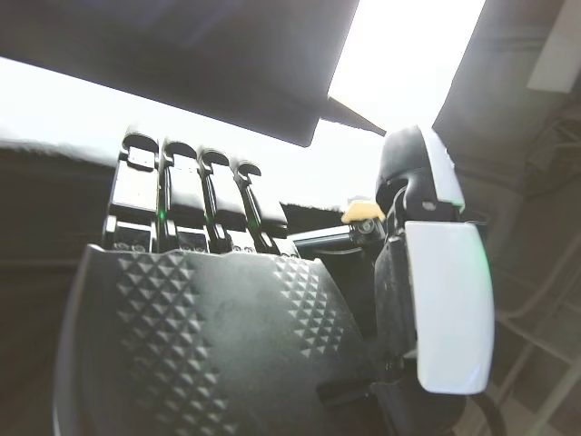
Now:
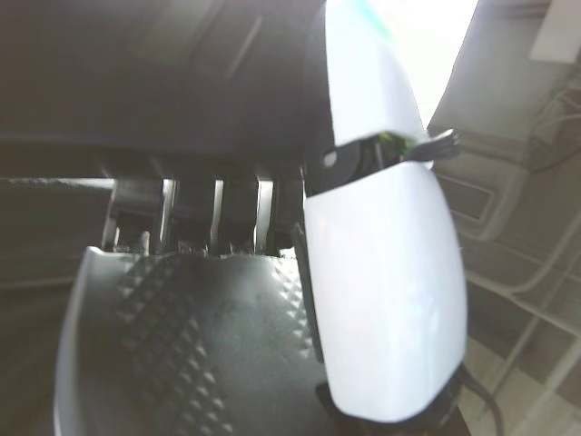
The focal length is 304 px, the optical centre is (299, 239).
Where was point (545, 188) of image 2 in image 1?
[540, 214]
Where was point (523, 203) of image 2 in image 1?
[518, 228]
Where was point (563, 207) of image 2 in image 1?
[557, 234]
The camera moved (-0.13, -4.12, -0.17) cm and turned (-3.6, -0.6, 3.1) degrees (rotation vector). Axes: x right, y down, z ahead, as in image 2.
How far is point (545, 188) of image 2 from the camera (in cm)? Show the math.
In image 1: (540, 214)
Lens distortion: too large to triangulate
Estimated depth ~ 184.8 cm
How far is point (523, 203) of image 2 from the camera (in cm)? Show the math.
In image 1: (518, 228)
Lens distortion: small
With the camera's turn undone = (518, 228) rotated by (3.6, 0.6, -3.1) degrees = (523, 197)
Shift in y = 197 - 203 = -6 px, too small to triangulate
Estimated depth ~ 193.6 cm
